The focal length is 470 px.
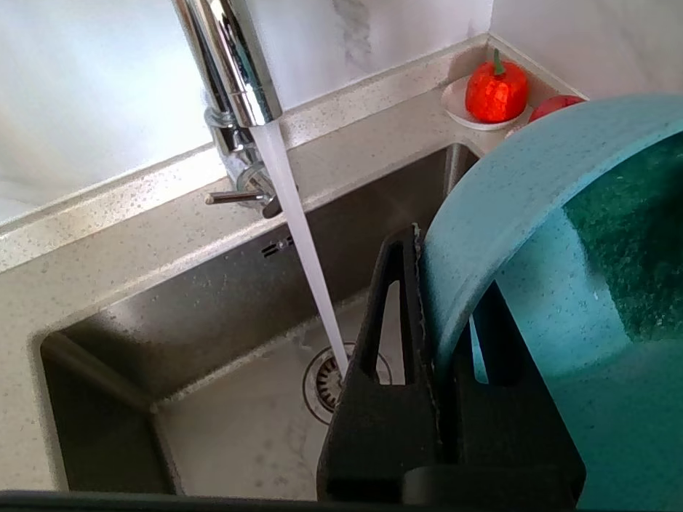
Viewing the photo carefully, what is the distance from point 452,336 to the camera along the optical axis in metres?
0.085

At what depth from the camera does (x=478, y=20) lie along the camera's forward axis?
0.620 m

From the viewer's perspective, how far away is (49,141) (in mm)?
468

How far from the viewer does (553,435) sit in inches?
2.77

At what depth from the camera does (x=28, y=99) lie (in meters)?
0.436

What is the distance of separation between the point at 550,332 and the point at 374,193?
1.430 feet

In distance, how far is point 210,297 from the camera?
1.810 feet

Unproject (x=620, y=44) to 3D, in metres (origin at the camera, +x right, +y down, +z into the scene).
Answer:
(0.283, -0.215, 0.459)

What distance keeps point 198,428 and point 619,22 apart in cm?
65.2

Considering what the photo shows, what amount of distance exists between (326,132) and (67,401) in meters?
0.412

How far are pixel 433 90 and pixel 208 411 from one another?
1.700ft

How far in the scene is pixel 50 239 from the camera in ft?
1.730

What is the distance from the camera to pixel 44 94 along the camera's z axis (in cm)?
44.0

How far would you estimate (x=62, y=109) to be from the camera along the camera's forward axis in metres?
0.454

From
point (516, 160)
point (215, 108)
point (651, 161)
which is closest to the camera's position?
point (516, 160)

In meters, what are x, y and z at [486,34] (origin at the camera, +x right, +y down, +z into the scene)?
(0.200, -0.305, 0.638)

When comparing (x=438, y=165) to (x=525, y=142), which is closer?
(x=525, y=142)

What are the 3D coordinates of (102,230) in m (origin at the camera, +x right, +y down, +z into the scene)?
(-0.264, -0.028, 0.545)

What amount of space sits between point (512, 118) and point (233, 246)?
370 mm

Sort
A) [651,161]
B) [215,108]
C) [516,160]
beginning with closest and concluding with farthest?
[516,160] < [651,161] < [215,108]

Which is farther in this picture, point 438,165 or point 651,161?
point 438,165

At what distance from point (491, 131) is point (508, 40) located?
5.36 inches

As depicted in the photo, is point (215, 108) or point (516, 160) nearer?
point (516, 160)
